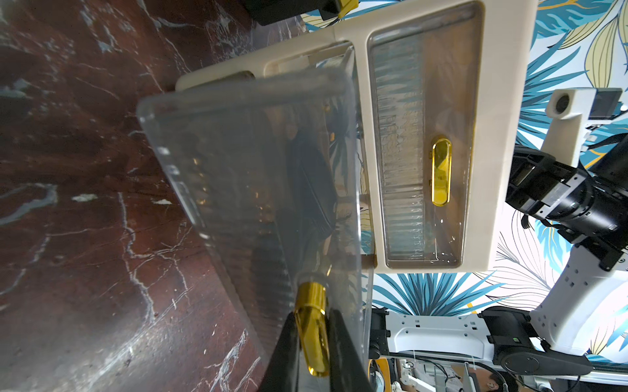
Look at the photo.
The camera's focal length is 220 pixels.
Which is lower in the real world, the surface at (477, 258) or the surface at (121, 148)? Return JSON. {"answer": "surface at (121, 148)"}
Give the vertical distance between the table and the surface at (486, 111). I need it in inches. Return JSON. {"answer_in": 9.5}
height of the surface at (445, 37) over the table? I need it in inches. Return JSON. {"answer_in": 8.6}
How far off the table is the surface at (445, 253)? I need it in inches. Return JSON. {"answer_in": 8.8}
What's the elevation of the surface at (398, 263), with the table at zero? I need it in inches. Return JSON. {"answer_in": 7.1}
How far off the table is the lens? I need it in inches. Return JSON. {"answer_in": 6.8}
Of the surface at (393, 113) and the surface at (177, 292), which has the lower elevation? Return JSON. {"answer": "surface at (177, 292)"}
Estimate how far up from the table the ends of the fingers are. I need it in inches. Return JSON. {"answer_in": 5.5}
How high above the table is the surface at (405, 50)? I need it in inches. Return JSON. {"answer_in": 7.6}
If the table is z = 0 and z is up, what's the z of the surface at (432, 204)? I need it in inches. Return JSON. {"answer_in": 8.4}
